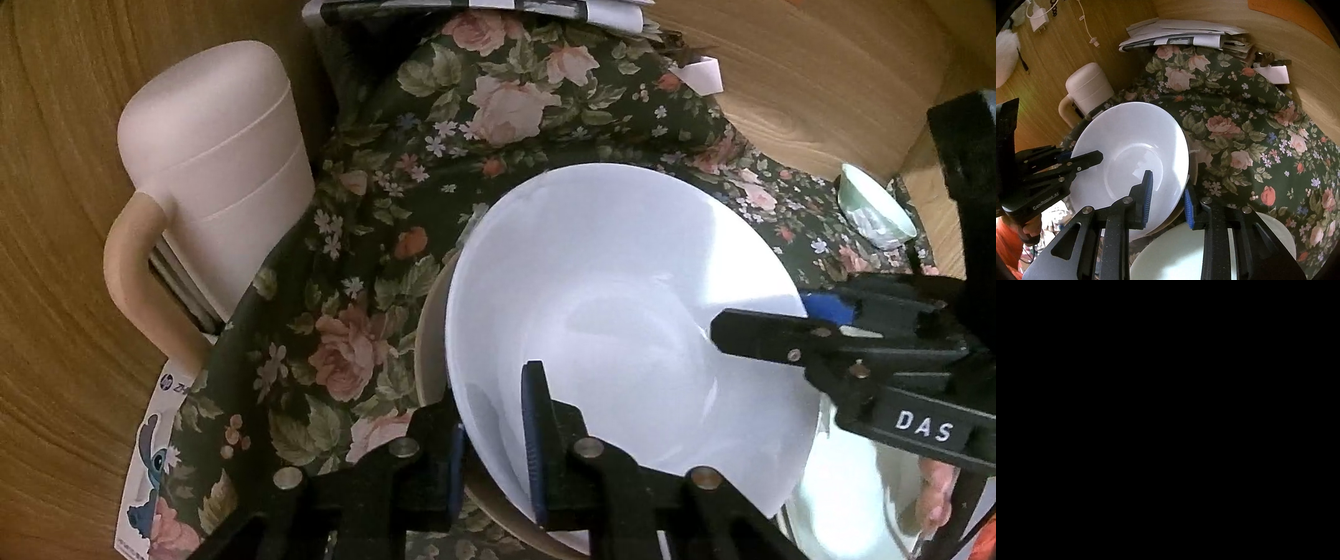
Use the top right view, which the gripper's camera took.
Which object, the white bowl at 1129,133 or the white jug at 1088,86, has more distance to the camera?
The white jug.
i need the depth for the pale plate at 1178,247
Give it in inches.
4.3 inches.
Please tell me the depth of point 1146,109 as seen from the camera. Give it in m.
0.141 meters.
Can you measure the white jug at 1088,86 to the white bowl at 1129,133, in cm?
12.9 centimeters.
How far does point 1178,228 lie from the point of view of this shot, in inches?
4.3 inches.
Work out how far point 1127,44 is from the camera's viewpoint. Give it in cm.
20.9 centimeters.
